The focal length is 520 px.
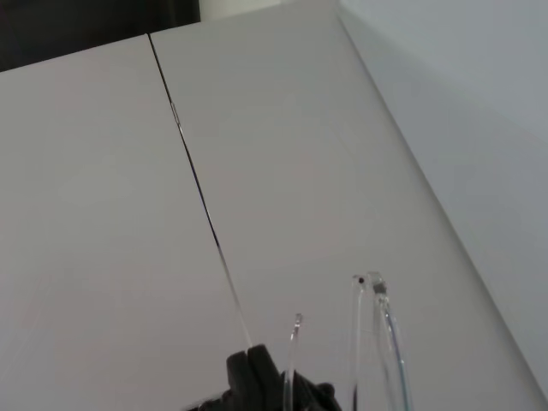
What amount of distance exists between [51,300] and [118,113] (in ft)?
1.102

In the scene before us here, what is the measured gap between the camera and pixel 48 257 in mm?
797

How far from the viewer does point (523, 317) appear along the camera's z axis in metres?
0.707

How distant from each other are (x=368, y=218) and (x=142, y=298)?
1.239ft

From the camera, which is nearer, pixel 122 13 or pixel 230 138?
pixel 230 138

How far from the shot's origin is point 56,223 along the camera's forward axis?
818 mm

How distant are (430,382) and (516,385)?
117 millimetres

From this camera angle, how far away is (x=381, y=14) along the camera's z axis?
33.80 inches

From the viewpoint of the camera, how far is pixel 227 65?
96.6 cm

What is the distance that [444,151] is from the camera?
0.777m

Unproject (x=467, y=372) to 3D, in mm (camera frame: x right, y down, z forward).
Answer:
(266, 236, 741)

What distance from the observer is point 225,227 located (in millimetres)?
830

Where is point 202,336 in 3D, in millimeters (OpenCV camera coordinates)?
(-113, 190, 761)

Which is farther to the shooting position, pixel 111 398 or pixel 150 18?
pixel 150 18

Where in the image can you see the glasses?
(392, 330)

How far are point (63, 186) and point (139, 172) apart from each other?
4.75 inches

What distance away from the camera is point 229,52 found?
3.222 feet

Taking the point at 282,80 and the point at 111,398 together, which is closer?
the point at 111,398
